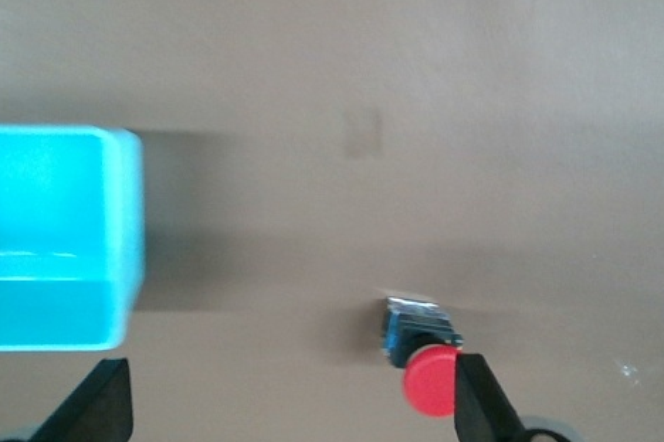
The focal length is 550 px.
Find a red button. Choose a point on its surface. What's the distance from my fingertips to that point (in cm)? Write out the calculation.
Where the fingertips would meet: at (296, 369), depth ~ 16.4 cm
Red button: at (429, 381), depth ~ 27.8 cm
Forward = object depth - fingertip depth = 27.8 - 16.4 = 11.4 cm
Right of the fingertips ~ 6.0 cm
Down from the fingertips ~ 4.9 cm
Straight-line distance = sqrt(forward**2 + right**2 + down**2) = sqrt(11.4**2 + 6.0**2 + 4.9**2) = 13.8 cm
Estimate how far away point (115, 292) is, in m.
0.270
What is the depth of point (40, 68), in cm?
30.9
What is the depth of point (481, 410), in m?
0.121
